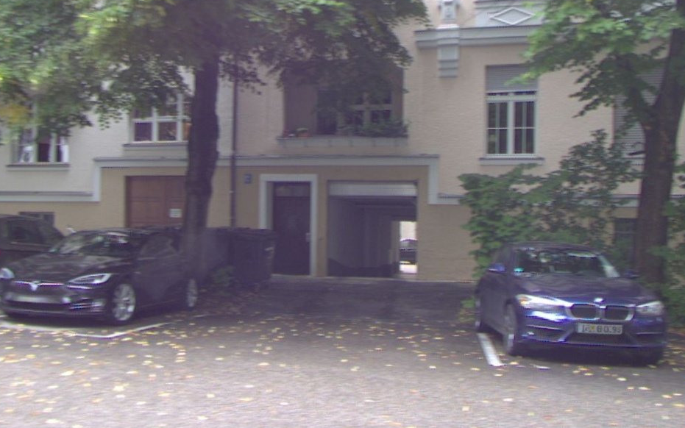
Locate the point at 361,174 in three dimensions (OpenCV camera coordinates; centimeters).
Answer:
(48, -104, 2002)

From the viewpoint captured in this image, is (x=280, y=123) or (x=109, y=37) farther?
(x=280, y=123)

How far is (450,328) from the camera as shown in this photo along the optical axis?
1136 cm

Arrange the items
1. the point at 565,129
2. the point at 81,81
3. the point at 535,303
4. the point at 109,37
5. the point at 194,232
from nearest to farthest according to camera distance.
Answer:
the point at 109,37 < the point at 535,303 < the point at 81,81 < the point at 194,232 < the point at 565,129

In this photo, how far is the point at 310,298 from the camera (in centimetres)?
1464

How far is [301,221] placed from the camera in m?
20.8

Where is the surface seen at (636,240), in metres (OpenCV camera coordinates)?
(5.17, 0.45, 13.52)

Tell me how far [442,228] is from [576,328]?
11141 mm

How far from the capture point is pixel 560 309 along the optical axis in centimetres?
862

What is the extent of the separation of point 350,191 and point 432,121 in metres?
3.56

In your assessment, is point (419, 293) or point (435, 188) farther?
point (435, 188)

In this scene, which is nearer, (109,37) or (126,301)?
(109,37)

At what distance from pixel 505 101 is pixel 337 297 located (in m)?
8.00

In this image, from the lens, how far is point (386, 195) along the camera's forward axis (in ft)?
78.5

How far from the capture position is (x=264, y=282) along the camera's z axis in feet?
55.6

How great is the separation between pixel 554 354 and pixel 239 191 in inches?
517

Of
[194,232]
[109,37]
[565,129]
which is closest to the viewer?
[109,37]

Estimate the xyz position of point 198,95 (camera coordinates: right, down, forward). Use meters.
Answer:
(-2.95, -2.31, 14.51)

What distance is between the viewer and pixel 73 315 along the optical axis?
10522 millimetres

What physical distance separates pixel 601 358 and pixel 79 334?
20.8 feet

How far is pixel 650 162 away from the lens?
13437 millimetres

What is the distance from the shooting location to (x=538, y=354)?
8778 mm

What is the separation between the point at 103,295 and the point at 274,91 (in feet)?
37.5
